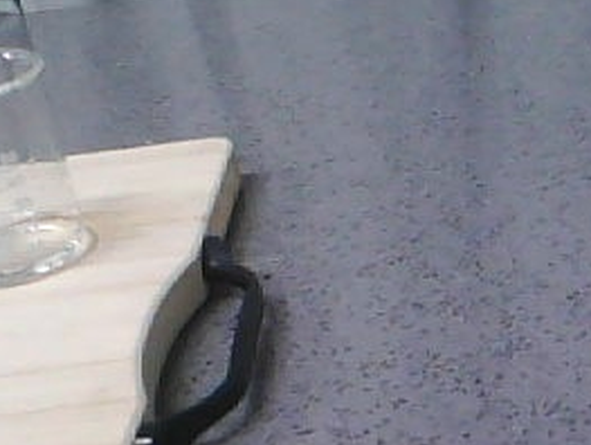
Input: Is the spot at pixel (425, 304) more remote from the camera than the spot at pixel (113, 441)? True or false?
Output: true
Input: Of the two, the spot at pixel (578, 120) and the spot at pixel (187, 421), which is closest to the camera? Answer in a sentence.
Output: The closer one is the spot at pixel (187, 421).
Input: How do the spot at pixel (313, 443) and the spot at pixel (216, 320) compare, which is closer to the camera? Tell me briefly.
Output: The spot at pixel (313, 443), by the look of it.
Input: How distant is the spot at pixel (578, 120) from the spot at pixel (425, 304)? I need it in m. Tell me briefly.
Output: Roughly 0.147 m in a straight line.
Input: From where this photo was taken, how far away is the spot at pixel (97, 212)? I need it in m. Answer in a sentence.
Output: It's roughly 0.388 m from the lens.
Input: I need the actual distance from the spot at pixel (216, 320) to the spot at pixel (97, 212), not the on-screen one. I need it in m. Tell me briefly.
Output: Roughly 0.072 m.
